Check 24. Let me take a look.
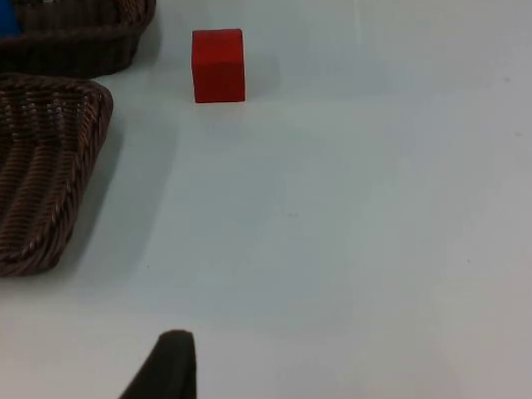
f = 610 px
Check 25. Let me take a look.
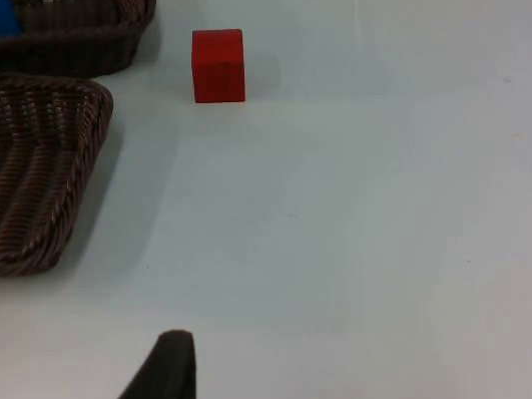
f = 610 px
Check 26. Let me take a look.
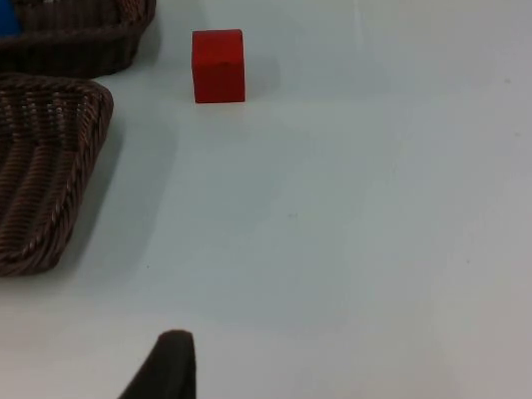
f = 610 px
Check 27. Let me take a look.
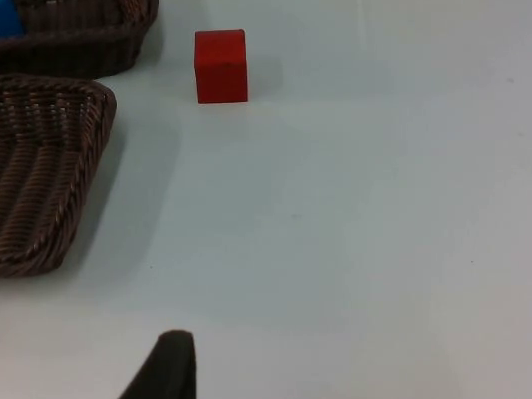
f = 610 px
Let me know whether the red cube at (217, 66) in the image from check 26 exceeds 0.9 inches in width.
Yes
